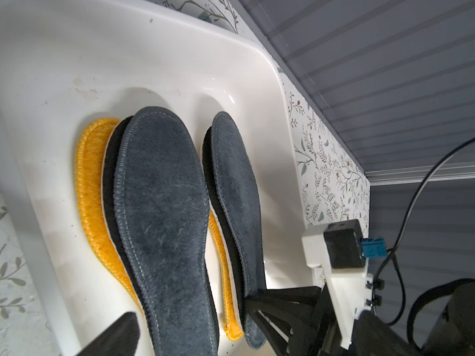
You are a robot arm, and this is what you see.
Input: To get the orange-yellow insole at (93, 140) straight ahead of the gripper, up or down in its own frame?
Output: It's up in the gripper's frame.
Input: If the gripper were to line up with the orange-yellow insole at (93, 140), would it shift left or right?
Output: Should be left.
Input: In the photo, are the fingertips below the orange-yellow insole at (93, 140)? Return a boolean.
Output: True.
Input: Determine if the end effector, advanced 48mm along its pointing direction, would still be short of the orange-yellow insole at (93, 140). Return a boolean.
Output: True
